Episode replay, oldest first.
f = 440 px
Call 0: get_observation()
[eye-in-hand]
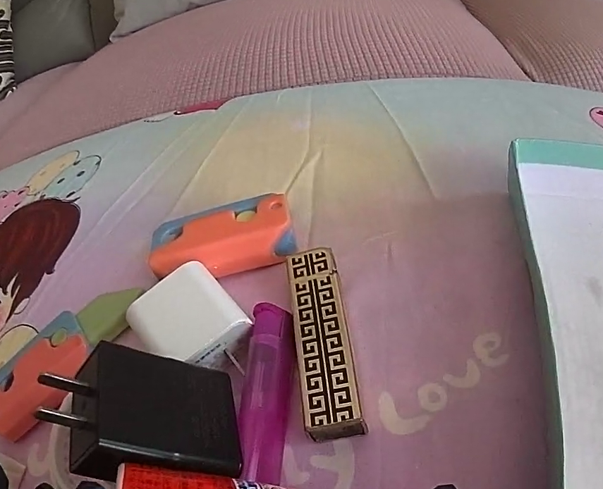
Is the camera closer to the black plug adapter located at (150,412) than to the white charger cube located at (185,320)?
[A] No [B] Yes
B
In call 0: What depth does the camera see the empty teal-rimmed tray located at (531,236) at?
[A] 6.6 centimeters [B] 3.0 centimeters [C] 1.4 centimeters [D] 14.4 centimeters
D
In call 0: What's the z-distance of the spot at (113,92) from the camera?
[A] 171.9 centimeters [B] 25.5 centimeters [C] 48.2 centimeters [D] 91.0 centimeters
C
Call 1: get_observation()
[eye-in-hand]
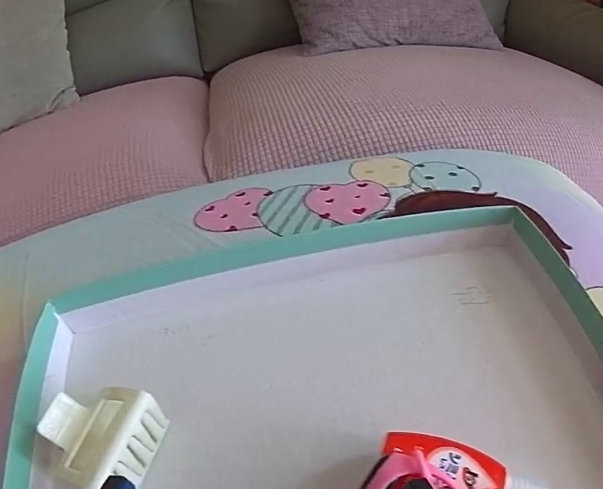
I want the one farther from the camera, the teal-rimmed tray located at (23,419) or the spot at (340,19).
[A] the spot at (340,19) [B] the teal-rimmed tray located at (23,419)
A
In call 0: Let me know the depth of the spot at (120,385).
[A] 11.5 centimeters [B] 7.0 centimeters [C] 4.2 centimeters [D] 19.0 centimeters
A
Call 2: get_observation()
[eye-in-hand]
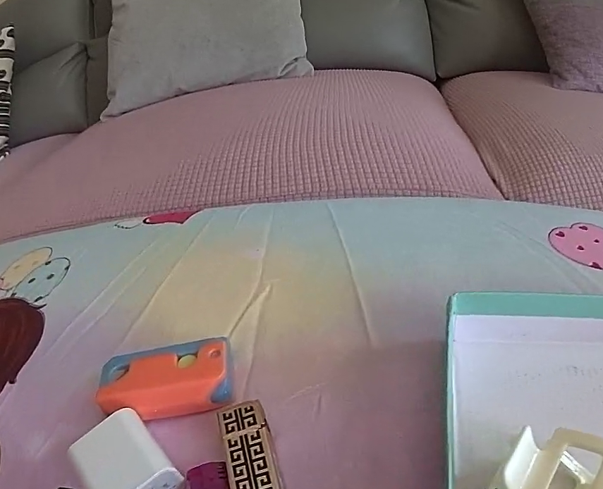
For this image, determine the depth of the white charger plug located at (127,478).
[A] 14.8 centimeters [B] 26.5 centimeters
A
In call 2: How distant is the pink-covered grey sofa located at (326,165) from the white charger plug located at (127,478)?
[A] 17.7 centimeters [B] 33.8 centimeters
B
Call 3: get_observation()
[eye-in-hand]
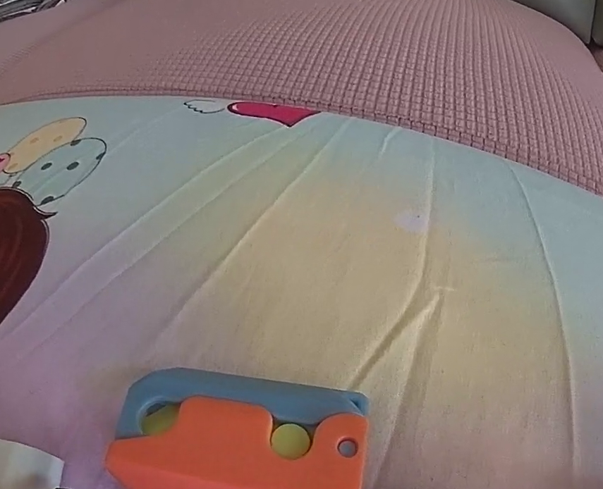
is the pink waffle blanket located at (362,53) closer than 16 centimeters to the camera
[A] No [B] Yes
A
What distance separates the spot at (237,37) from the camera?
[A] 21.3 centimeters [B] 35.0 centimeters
B
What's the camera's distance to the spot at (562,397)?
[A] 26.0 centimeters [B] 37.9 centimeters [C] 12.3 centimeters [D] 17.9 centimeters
C
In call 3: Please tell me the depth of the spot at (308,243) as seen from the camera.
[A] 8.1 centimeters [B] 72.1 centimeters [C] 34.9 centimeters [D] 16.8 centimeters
D
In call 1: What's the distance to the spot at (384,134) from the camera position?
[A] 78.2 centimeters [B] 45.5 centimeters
B
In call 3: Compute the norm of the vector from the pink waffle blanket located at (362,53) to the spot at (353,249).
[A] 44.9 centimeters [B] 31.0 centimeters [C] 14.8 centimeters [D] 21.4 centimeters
D
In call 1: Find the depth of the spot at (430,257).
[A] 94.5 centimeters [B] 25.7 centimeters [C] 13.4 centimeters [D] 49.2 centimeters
B
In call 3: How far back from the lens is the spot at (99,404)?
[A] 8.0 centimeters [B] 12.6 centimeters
B
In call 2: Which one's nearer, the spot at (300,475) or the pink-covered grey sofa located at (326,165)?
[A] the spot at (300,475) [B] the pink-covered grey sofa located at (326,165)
A
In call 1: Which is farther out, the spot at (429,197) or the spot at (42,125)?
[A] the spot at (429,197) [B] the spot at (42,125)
B
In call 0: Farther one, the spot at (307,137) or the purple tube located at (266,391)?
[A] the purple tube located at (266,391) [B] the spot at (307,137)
B
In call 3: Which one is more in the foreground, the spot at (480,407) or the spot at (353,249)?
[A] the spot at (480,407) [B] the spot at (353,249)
A
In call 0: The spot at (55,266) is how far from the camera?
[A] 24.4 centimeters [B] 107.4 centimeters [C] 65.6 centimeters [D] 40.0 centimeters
A
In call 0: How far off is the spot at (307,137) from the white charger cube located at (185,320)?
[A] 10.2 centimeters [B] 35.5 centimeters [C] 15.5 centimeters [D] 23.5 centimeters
C
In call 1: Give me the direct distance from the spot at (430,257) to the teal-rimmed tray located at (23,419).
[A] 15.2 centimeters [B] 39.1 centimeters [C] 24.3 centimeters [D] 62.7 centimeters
C
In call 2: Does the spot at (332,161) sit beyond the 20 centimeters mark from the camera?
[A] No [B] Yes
B
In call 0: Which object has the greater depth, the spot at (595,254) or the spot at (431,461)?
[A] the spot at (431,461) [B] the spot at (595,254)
B
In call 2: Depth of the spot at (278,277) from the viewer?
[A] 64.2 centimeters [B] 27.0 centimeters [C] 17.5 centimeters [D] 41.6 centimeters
B
